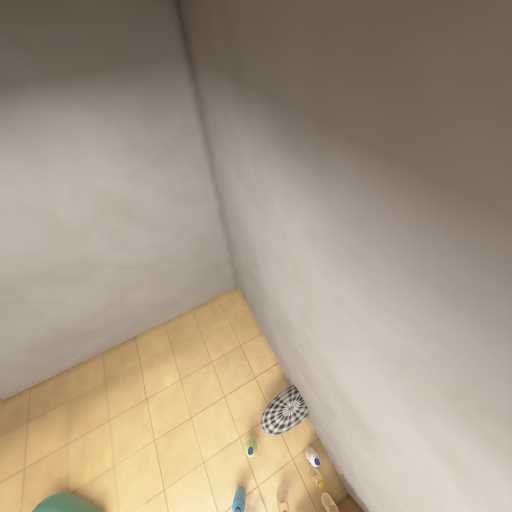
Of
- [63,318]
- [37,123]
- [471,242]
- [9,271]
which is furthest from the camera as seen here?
[63,318]

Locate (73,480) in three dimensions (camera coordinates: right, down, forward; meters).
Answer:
(-1.507, 1.854, 1.670)

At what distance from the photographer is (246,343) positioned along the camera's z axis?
2235mm

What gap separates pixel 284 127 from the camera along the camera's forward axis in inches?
18.49

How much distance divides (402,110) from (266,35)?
34.0 centimetres

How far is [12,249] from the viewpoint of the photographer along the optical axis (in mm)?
1030

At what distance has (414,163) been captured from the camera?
263mm

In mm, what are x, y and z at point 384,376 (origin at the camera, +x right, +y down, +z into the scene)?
(329, 309, 518)

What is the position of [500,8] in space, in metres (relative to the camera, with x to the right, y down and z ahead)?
(0.198, -0.201, 0.164)

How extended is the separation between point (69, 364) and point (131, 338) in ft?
1.898

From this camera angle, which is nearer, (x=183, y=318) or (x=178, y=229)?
(x=178, y=229)

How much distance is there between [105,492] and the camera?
5.346 feet

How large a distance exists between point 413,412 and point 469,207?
501mm

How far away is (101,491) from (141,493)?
32.9 cm

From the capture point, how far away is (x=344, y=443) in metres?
1.120

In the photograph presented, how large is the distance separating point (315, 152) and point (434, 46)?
21.7 centimetres

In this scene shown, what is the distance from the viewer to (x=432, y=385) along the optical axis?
0.388 m

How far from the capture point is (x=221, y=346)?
87.49 inches

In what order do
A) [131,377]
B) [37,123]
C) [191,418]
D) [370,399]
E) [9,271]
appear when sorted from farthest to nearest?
[131,377]
[191,418]
[9,271]
[37,123]
[370,399]

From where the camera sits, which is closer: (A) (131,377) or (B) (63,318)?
(B) (63,318)

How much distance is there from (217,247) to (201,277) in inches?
17.00

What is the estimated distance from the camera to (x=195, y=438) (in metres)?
1.803

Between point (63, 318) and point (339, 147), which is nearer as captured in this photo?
point (339, 147)
